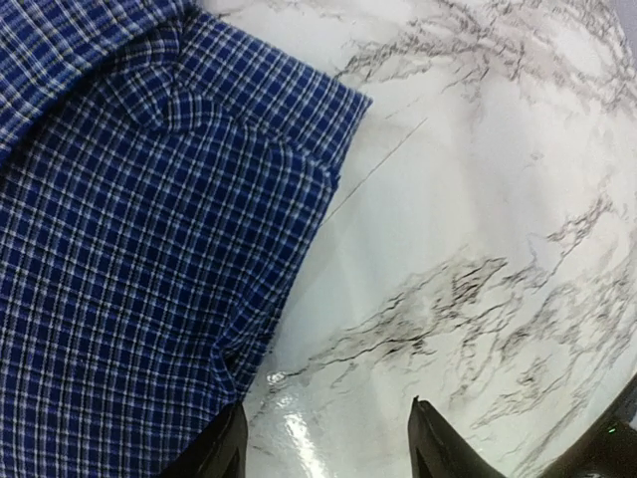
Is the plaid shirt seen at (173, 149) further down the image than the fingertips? No.
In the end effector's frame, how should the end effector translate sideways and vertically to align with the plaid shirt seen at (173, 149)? Left 5.5 cm, up 7.3 cm.
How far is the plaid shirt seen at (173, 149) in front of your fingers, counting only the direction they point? 5.0 cm.
